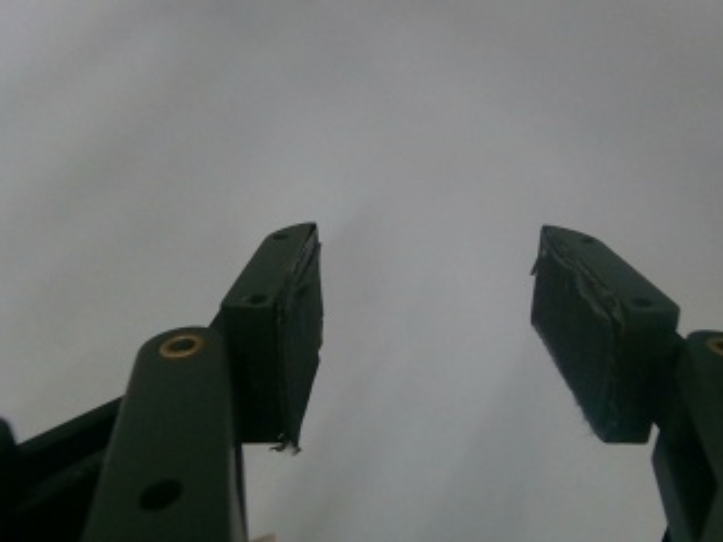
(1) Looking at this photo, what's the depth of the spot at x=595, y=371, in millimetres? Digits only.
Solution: 82
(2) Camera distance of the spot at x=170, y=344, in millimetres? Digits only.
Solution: 78
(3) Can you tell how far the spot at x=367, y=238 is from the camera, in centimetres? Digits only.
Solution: 19.5
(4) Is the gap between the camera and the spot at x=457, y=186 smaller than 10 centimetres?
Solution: Nope
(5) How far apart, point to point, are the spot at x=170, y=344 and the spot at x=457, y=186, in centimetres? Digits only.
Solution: 15.4
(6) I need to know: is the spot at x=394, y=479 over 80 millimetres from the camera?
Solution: Yep
